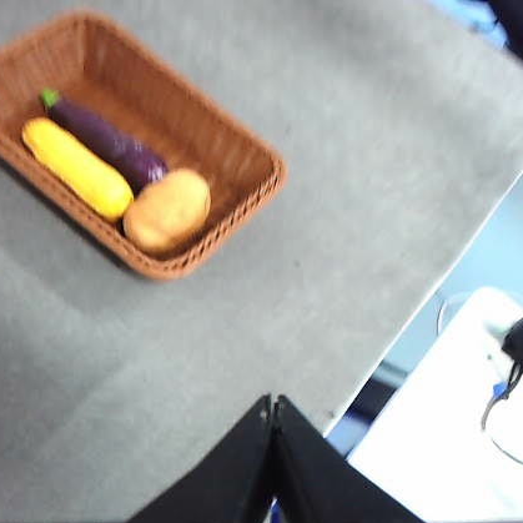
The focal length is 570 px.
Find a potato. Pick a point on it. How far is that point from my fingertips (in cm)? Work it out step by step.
Where the fingertips would meet: at (272, 414), depth ≈ 13.3 cm
Potato: at (166, 210), depth ≈ 51.8 cm
Forward = object depth - fingertip depth = 51.8 - 13.3 = 38.5 cm
Right of the fingertips ≈ -9.7 cm
Down from the fingertips ≈ -10.9 cm
Distance = √(forward² + right² + down²) = √(38.5² + (-9.7)² + (-10.9)²) = 41.2 cm
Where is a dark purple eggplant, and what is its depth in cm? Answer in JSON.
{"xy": [107, 140], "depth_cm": 55.5}
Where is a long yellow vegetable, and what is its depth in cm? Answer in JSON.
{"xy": [78, 169], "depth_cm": 52.9}
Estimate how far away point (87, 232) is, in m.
0.562
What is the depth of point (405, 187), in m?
0.690
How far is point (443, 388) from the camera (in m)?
0.575
